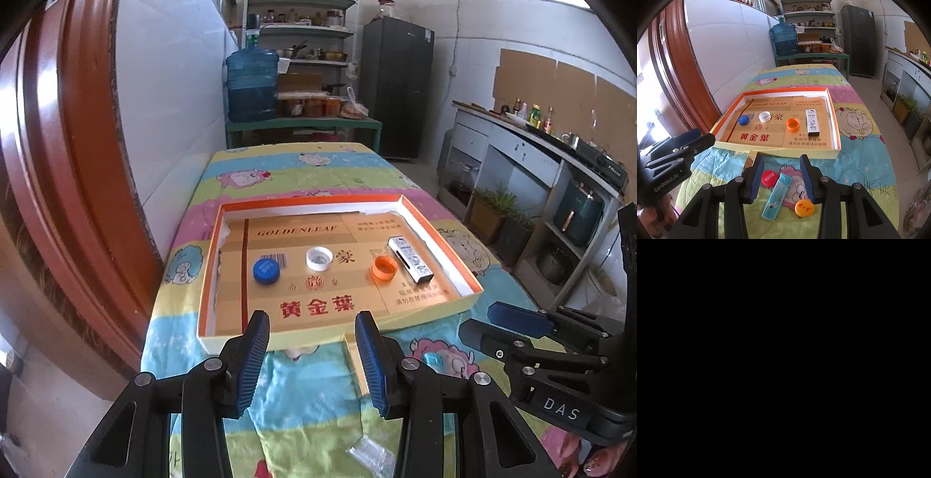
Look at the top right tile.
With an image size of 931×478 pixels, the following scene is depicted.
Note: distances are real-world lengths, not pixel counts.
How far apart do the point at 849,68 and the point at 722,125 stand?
7.412ft

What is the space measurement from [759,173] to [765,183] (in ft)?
0.30

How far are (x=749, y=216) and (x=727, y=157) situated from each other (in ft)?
0.47

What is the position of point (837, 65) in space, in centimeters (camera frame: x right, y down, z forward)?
(106.2, -124.3, 179.2)

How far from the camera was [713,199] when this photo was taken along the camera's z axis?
0.184 ft

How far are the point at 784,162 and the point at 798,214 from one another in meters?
0.10

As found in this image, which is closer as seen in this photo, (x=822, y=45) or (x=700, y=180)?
(x=700, y=180)

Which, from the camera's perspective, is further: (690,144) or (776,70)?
(776,70)

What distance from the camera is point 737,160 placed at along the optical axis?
0.22 metres

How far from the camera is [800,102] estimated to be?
0.34 m

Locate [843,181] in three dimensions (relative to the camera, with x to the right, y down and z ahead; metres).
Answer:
(0.103, 0.090, 0.158)

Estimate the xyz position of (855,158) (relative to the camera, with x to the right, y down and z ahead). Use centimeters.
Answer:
(14.0, 5.9, 18.0)

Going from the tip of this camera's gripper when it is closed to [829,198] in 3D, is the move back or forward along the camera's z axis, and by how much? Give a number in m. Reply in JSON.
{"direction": "back", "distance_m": 0.072}

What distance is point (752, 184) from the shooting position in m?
0.07

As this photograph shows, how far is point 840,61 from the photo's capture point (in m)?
1.81

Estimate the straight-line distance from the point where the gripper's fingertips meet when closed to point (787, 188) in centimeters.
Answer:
7.0

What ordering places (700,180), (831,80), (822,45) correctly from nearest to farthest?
(700,180) < (831,80) < (822,45)

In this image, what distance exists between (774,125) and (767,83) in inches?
12.45

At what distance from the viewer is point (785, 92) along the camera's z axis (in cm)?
36.1

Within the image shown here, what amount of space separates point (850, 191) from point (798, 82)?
462 millimetres

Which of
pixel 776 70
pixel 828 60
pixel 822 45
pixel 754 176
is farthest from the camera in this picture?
pixel 828 60

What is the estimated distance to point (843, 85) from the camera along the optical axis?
0.39 meters

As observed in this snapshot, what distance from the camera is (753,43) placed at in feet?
1.94

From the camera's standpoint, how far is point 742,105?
385 mm

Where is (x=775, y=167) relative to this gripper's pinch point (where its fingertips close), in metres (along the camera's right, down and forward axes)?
(-0.016, 0.036, 0.073)

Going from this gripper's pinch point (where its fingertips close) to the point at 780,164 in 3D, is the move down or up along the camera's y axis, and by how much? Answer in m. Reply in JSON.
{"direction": "down", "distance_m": 0.031}
